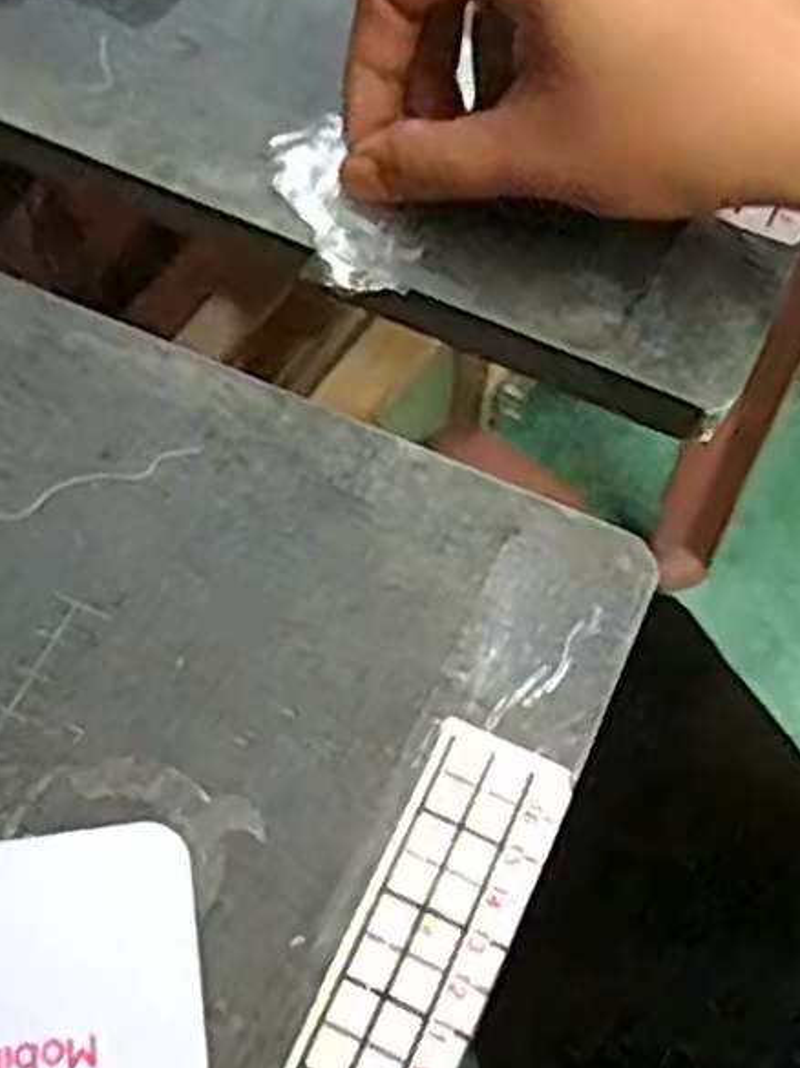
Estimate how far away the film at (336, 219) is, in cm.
34.7
